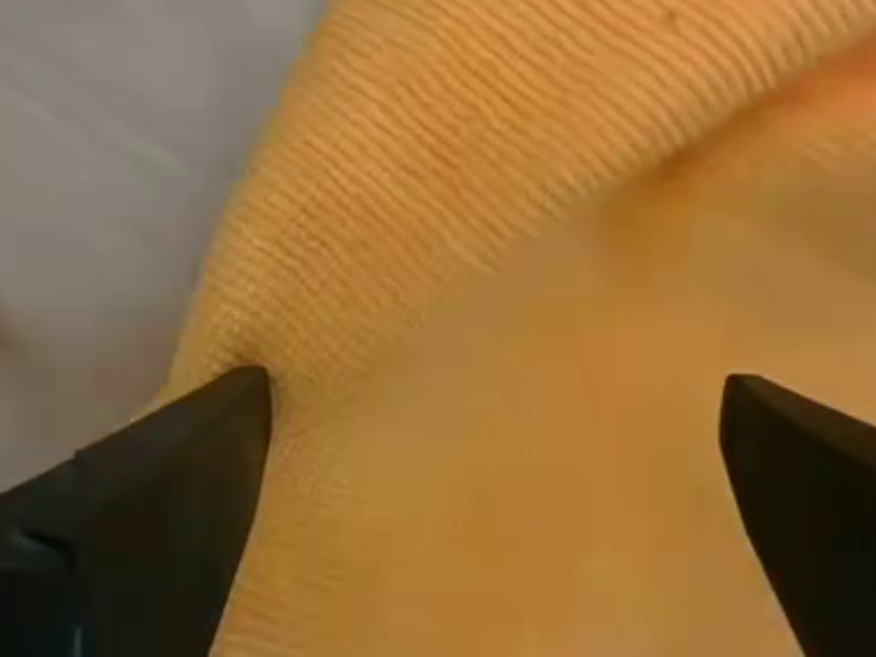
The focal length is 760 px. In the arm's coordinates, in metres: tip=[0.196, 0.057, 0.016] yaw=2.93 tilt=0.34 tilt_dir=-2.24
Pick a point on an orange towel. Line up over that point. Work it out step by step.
Orange towel: at (802, 110)
Spot straight below the gripper: (465, 365)
Offset right in the image ≈ 0.065 m
Offset up in the image ≈ 0.047 m
Image right, in the arm's axes = (cos(yaw), sin(yaw)) = (cos(2.93), sin(2.93)) = (-0.978, 0.210)
Image up, in the arm's axes = (-sin(yaw), cos(yaw)) = (-0.210, -0.978)
Move = offset right × image right + offset up × image up = 0.065 × (-0.978, 0.210) + 0.047 × (-0.210, -0.978) = (-0.073, -0.032) m
New position = tip + move = (0.196, 0.057) + (-0.073, -0.032) = (0.123, 0.025) m
Length of the move = √((-0.073)² + (-0.032)²) = 0.080 m
Lined up to begin with (within 0.02 m)? 0.080 ≥ 0.02, so no
